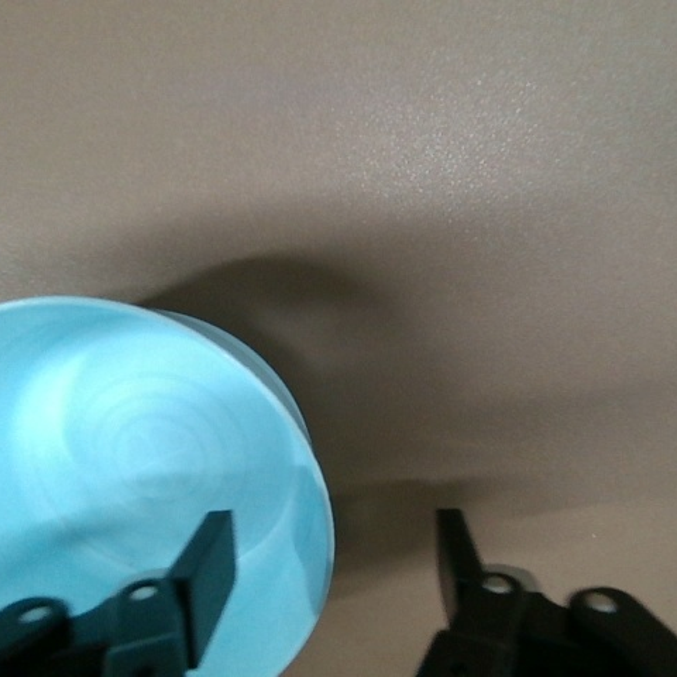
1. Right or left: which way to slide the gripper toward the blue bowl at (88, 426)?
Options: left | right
left
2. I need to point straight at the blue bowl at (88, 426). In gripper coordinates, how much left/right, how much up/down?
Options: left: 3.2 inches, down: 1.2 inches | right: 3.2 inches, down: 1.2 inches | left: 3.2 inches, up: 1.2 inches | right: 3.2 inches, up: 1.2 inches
left: 3.2 inches, up: 1.2 inches
